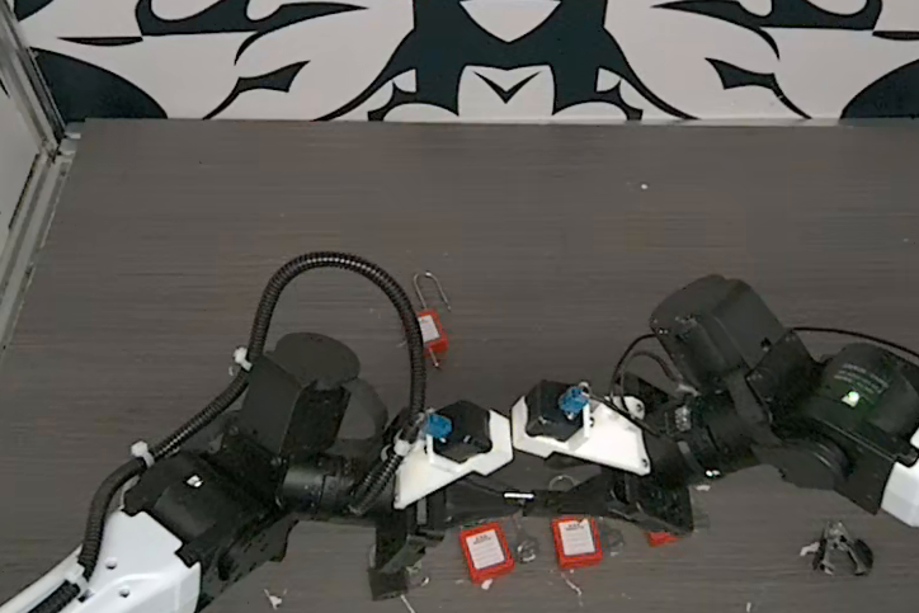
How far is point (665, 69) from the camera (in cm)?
123.9
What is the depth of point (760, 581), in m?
0.872
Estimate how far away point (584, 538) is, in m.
0.877
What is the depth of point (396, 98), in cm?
125.8
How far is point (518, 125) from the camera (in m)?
1.259
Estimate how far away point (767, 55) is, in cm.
122.5
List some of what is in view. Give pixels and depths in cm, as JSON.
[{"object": "bunch of keys", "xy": [834, 542], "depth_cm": 88.5}]
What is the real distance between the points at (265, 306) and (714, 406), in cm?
29.1
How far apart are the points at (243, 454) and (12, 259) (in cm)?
70.1
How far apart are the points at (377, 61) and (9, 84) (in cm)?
46.0
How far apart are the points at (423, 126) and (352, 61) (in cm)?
13.7
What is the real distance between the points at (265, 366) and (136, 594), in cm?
14.8
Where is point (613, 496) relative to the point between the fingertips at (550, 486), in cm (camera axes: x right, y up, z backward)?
3.5, 1.6, 8.3
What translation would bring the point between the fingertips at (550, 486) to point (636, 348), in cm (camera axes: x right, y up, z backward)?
5.0, 11.5, 8.6
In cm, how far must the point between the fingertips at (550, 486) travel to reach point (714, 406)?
16.5
